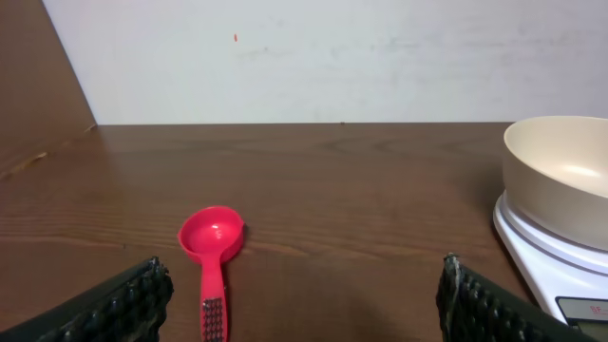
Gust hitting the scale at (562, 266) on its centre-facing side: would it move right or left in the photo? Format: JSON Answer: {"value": "right"}
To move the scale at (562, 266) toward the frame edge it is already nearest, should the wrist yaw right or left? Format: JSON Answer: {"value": "left"}
